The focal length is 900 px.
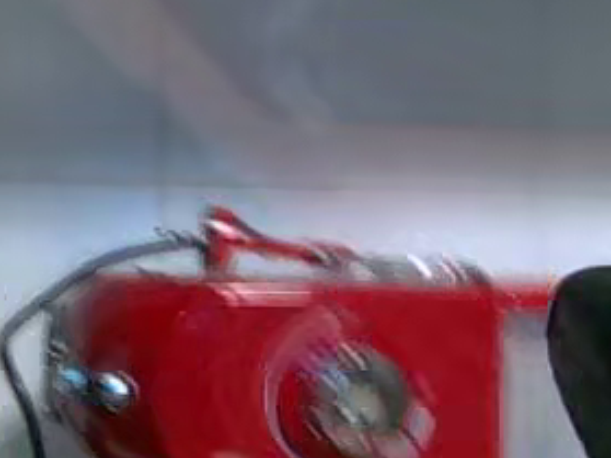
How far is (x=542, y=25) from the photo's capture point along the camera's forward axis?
2.660 feet

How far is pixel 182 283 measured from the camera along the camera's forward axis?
1.413 ft

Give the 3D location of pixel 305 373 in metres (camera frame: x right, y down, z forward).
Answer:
(-0.001, 0.066, 0.411)

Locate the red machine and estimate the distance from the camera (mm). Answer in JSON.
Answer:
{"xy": [340, 404], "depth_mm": 412}

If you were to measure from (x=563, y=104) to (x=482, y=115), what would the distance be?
0.257ft

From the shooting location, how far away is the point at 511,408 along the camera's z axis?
447 millimetres

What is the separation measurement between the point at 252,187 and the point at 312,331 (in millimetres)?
285

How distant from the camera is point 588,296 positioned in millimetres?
98

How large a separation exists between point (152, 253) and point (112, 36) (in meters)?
0.154

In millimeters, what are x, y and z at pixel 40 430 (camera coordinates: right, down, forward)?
(-156, 120, 520)

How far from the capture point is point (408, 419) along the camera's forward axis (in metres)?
0.421

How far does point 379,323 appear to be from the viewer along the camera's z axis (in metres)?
0.425

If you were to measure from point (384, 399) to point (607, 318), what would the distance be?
1.085 ft

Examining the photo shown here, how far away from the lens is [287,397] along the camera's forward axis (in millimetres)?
408

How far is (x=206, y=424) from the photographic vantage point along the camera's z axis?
400 millimetres
